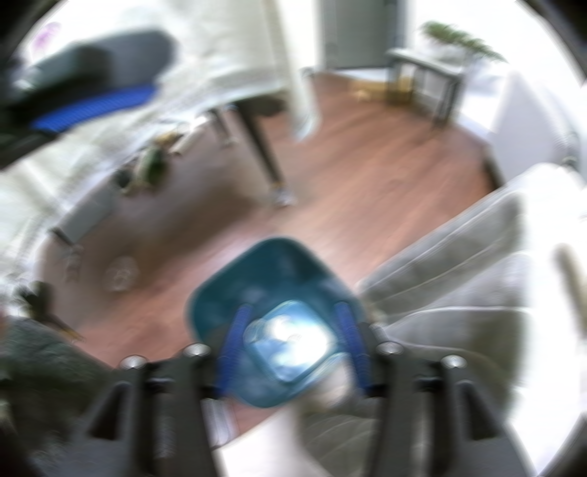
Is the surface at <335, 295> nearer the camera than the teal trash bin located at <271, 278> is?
yes
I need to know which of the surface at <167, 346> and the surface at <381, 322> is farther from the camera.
surface at <167, 346>
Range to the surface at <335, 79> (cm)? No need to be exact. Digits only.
153
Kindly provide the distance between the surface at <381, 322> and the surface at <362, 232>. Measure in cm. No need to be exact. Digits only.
36
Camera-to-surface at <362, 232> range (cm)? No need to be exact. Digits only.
70
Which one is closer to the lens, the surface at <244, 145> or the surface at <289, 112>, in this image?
surface at <289, 112>
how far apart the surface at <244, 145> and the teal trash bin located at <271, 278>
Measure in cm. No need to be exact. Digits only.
83
